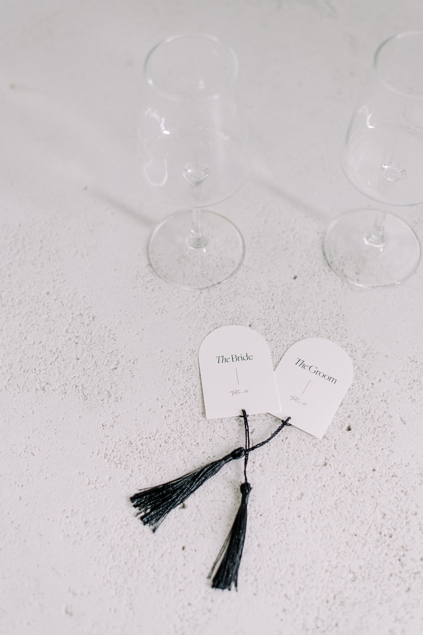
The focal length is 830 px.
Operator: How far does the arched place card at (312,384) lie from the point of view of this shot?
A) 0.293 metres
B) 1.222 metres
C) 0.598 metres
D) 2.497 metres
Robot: C
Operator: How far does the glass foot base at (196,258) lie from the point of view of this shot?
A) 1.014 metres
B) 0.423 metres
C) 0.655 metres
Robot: C
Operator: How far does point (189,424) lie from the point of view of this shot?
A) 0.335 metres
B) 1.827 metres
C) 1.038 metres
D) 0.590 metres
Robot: D
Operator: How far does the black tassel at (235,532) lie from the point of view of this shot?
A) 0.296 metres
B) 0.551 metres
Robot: B
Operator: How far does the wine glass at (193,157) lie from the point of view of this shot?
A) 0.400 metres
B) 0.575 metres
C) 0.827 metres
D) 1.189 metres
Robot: B
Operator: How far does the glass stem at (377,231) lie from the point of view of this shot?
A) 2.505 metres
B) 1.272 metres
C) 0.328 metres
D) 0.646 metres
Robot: D
